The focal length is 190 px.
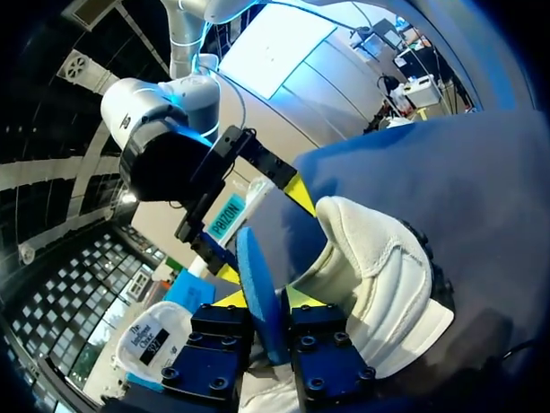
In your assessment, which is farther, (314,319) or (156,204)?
(156,204)

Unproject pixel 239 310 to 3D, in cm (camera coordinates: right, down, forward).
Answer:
(-1.7, 5.0, 8.1)

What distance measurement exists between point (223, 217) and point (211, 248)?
156.1 centimetres

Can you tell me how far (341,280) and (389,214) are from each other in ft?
0.435

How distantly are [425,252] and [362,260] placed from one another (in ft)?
0.173

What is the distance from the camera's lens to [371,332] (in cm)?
6.9

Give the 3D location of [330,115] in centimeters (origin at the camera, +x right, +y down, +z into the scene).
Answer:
(67.0, -109.6, 202.5)

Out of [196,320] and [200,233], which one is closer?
[196,320]

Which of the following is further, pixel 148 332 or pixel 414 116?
pixel 414 116

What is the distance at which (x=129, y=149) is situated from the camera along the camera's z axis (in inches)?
4.28

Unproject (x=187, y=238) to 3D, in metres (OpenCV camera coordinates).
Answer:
(-0.091, 0.033, 0.182)

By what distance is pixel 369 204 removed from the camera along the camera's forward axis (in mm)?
253

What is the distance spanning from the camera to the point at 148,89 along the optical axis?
0.613 feet

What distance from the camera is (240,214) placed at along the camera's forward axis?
5.509ft

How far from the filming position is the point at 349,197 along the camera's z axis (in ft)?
1.011

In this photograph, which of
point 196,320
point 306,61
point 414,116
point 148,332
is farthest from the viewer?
point 306,61

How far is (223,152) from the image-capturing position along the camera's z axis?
0.165 metres

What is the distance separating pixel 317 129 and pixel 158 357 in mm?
2253

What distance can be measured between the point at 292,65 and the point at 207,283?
5.884 feet

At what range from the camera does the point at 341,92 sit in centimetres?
196.6

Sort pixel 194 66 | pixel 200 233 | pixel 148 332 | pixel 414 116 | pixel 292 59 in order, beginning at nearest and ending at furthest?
1. pixel 148 332
2. pixel 200 233
3. pixel 194 66
4. pixel 292 59
5. pixel 414 116

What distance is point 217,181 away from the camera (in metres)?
0.177

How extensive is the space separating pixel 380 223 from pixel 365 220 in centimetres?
1.1
